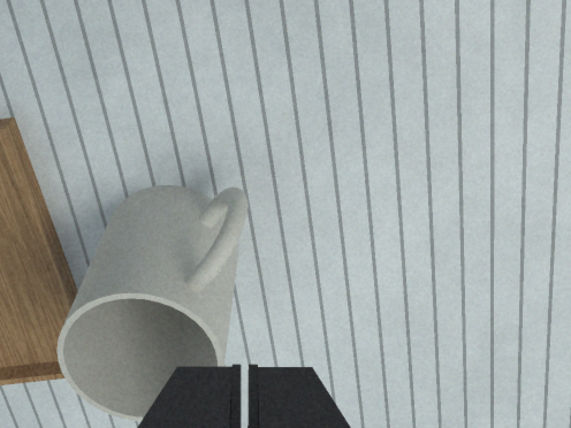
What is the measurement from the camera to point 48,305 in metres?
0.456

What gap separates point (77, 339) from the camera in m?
0.368

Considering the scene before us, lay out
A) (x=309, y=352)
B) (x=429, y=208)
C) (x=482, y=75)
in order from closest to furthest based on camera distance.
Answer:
1. (x=482, y=75)
2. (x=429, y=208)
3. (x=309, y=352)

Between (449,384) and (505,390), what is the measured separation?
3.7 cm

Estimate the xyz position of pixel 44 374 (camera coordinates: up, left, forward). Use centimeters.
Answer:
(-10.3, 15.4, 47.0)

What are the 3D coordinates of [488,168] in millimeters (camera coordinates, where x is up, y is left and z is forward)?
(25, -111, 407)

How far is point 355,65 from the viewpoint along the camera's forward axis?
0.377m

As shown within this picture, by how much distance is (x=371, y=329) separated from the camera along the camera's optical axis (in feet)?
1.526

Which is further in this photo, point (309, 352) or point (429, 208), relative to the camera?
point (309, 352)

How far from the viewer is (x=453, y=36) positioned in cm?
36.9

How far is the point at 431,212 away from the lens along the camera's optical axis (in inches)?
16.59

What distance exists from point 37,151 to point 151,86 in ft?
0.255

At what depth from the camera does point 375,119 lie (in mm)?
393

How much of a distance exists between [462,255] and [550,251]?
5.0cm

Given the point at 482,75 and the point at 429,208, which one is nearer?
the point at 482,75

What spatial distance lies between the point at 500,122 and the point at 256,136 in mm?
130

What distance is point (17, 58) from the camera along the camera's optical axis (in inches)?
14.86
